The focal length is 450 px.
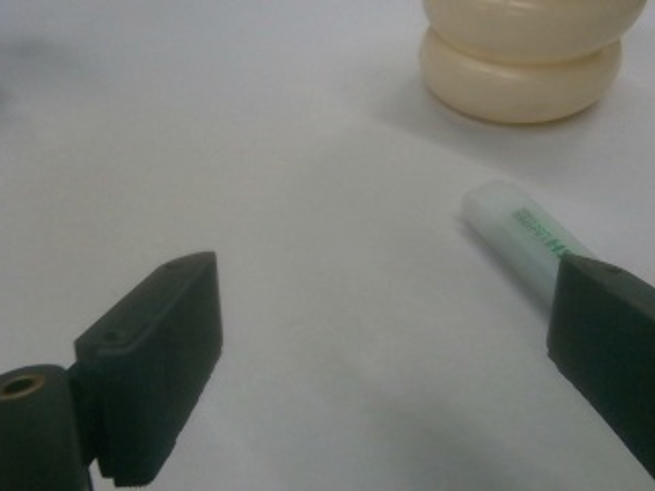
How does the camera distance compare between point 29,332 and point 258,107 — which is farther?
point 258,107

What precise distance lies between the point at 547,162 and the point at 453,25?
7.7 centimetres

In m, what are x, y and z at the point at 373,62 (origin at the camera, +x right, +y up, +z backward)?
(0.029, 0.116, -0.280)

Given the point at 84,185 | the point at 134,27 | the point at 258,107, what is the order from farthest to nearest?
1. the point at 134,27
2. the point at 258,107
3. the point at 84,185

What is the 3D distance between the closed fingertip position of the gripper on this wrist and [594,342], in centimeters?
4.9

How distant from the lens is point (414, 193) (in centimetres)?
20.1

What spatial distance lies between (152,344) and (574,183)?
19.1 cm

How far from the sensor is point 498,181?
0.646 ft

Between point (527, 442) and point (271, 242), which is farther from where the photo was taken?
point (271, 242)

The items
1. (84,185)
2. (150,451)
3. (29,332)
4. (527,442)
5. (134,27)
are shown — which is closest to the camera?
(150,451)

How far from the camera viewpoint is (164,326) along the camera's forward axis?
73 millimetres

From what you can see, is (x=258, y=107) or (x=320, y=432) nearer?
(x=320, y=432)

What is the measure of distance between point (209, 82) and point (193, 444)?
0.729ft

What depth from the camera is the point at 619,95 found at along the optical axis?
9.19 inches

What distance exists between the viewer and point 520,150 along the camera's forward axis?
21.2cm

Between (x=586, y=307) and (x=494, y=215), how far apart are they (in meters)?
0.098

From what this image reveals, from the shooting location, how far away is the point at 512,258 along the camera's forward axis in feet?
0.545

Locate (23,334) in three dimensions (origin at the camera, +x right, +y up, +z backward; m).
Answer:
(-0.116, -0.034, -0.173)

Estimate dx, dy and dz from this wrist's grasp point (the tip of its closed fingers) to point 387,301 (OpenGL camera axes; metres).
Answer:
(0.009, -0.012, -0.054)

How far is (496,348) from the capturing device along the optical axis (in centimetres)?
14.9

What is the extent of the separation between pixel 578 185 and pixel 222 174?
0.167 meters

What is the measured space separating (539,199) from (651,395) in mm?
136

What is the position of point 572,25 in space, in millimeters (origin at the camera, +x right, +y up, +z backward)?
(103, 92, -181)

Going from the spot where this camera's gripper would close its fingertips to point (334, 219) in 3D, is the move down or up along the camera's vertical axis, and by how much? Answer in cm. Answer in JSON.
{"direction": "up", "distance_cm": 2.0}

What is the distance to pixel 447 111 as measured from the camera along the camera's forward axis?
0.238 metres

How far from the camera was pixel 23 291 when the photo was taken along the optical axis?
0.189m

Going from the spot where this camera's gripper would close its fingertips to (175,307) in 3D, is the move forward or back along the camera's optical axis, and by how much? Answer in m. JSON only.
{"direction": "back", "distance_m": 0.035}
